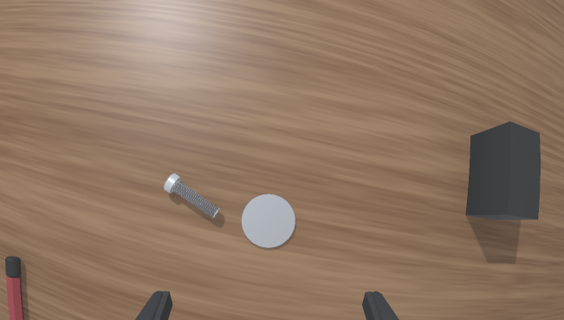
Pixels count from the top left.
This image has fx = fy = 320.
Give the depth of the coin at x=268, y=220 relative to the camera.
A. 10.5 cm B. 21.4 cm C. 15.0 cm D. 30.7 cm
C
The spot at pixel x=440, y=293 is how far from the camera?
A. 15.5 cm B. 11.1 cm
A
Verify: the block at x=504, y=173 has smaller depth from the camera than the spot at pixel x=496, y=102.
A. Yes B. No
A
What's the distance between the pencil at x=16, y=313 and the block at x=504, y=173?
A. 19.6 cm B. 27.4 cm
B
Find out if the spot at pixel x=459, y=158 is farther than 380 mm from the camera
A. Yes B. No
B
